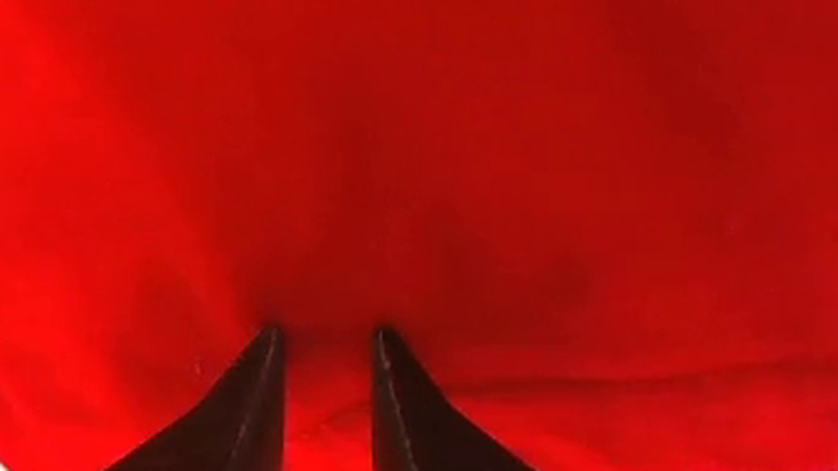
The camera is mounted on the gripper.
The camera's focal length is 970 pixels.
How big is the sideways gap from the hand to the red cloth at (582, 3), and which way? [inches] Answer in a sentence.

The left-right offset of the red cloth with respect to the end effector is 1.2 inches right.

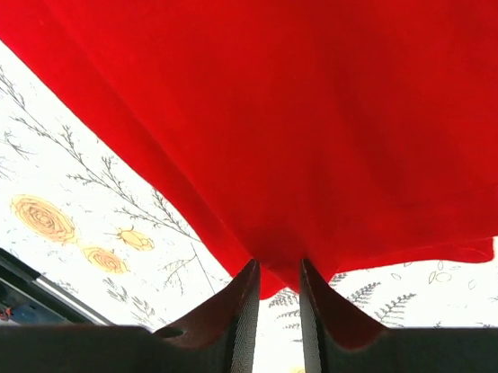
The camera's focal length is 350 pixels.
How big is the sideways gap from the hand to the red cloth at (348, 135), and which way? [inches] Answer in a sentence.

The left-right offset of the red cloth with respect to the end effector is 1.0 inches right.

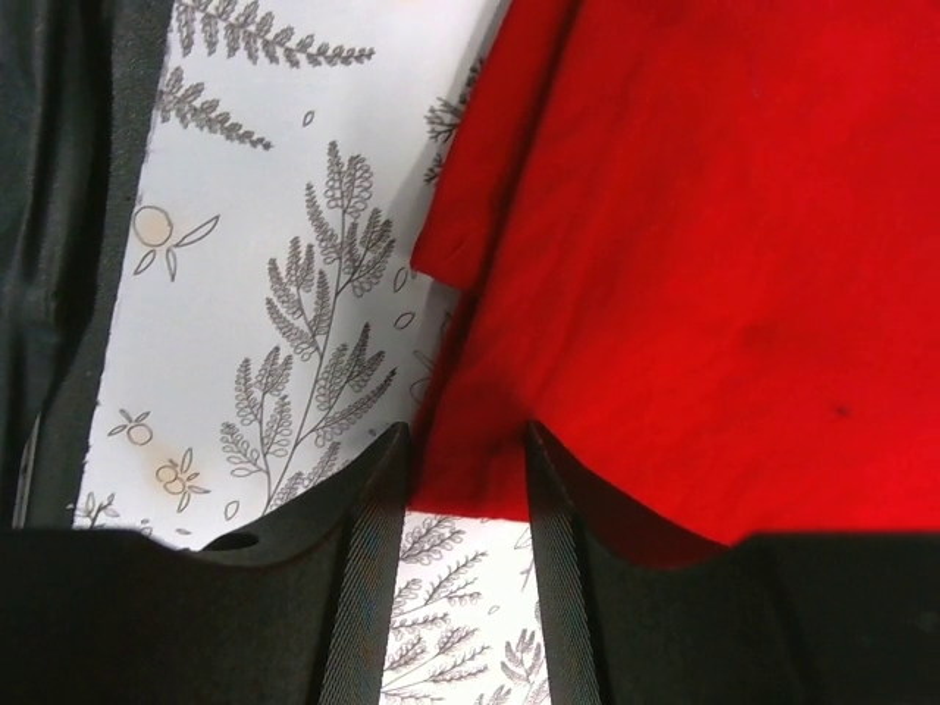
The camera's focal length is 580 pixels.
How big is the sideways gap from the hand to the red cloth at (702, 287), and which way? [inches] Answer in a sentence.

The left-right offset of the red cloth at (702, 287) with respect to the end effector is 2.3 inches right.

